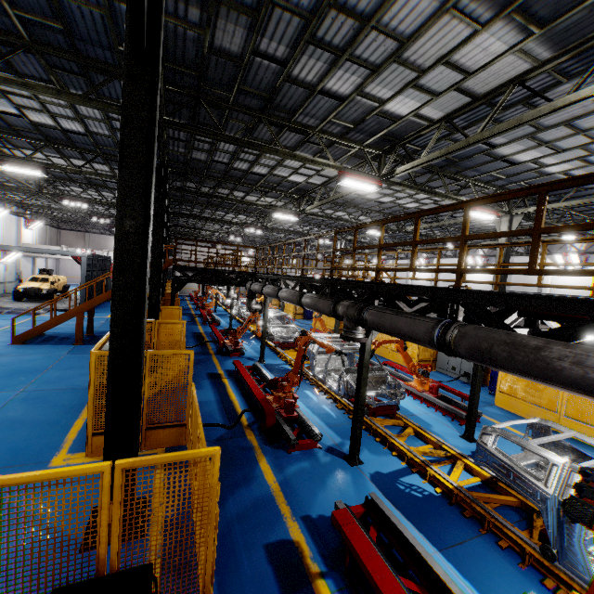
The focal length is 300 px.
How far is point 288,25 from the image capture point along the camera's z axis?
237 inches

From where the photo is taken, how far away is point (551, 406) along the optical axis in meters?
9.66

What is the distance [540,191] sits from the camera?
361cm

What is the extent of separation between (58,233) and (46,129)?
40785 millimetres

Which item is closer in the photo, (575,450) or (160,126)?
(575,450)

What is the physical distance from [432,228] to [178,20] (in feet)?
67.6

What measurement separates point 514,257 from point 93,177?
3497 cm

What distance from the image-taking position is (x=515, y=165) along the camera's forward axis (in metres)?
11.3

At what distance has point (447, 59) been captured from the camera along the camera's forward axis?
21.4 ft

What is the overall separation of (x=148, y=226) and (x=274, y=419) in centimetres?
563

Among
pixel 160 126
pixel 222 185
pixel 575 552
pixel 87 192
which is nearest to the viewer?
pixel 575 552

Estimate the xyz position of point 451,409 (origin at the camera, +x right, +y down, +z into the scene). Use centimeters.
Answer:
(501, 366, 963)

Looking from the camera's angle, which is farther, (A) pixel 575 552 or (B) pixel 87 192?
(B) pixel 87 192

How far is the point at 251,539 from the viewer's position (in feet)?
15.2

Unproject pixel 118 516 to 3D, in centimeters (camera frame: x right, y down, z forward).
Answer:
(-170, 209, 282)

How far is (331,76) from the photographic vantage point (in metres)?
7.40

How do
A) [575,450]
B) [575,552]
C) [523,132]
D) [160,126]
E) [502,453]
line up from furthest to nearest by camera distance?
[523,132]
[160,126]
[575,450]
[502,453]
[575,552]

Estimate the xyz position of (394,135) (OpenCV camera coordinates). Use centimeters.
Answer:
(331, -544, 1003)

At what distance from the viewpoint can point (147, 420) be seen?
260 inches

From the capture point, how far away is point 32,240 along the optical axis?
119 ft

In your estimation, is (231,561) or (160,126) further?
(160,126)

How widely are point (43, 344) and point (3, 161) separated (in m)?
8.06

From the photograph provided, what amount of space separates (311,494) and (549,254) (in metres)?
30.2
